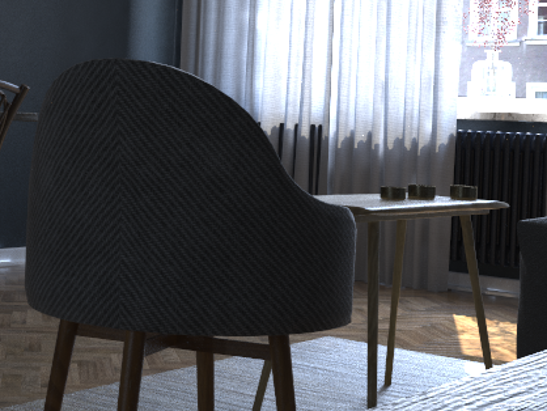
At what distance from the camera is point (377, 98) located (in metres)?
5.52

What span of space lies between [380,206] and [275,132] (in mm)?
3323

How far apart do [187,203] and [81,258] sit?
220 mm

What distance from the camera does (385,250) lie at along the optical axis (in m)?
5.52

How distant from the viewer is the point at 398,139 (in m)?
5.51

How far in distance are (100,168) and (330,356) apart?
1895mm

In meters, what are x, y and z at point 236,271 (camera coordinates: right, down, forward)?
(-0.06, 0.11, 1.95)

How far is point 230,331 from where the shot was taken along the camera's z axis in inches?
77.4

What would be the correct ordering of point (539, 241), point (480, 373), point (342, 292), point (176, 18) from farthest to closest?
point (176, 18), point (342, 292), point (539, 241), point (480, 373)

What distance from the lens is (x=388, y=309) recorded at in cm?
479

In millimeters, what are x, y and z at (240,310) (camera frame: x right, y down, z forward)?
(-57, 175, 1963)

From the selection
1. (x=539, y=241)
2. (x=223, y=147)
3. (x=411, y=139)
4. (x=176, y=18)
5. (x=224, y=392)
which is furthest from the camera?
(x=176, y=18)

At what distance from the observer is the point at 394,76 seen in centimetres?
548

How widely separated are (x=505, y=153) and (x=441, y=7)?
729 mm

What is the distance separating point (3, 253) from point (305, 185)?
1.51 m

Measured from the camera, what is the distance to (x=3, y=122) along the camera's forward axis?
350 cm

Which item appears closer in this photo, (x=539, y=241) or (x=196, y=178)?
(x=539, y=241)

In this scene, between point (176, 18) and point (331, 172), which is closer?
point (331, 172)

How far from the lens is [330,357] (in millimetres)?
3683

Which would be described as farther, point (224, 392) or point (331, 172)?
point (331, 172)

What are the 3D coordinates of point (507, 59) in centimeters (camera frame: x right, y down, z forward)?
(112, -70, 561)

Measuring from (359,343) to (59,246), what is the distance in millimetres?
2079

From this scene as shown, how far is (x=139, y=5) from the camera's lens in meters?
6.19
